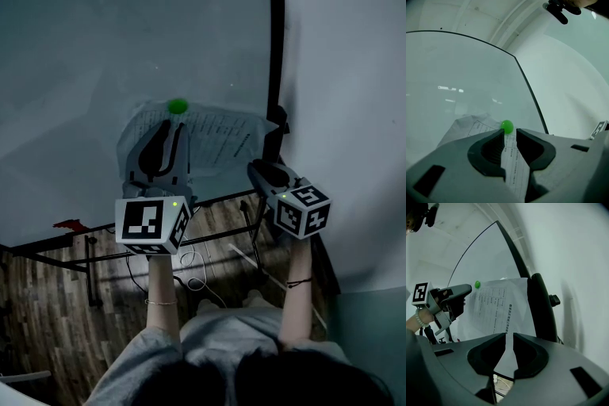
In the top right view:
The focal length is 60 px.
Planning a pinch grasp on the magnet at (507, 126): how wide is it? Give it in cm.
2.8 cm

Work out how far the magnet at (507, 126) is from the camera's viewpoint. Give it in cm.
12.6 cm

